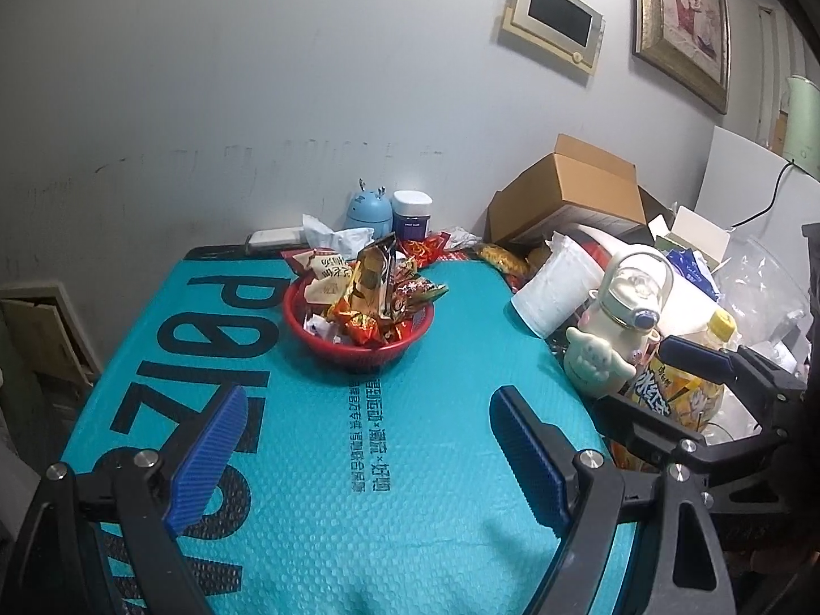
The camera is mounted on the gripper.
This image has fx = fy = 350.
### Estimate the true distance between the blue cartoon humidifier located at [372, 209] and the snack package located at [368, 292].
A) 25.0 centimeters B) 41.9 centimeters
A) 25.0 centimeters

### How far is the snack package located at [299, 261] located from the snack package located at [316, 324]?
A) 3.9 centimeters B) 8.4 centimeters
B) 8.4 centimeters

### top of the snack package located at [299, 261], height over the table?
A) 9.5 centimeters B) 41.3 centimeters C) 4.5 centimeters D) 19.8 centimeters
A) 9.5 centimeters

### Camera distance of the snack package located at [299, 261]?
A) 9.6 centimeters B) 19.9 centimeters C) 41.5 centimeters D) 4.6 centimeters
C) 41.5 centimeters

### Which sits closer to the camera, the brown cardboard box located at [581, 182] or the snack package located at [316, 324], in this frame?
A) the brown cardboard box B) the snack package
B) the snack package

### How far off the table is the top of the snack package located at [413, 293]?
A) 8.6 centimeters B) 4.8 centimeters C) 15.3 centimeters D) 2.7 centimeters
A) 8.6 centimeters

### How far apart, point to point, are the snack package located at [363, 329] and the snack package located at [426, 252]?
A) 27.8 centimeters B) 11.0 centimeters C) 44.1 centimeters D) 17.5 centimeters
A) 27.8 centimeters

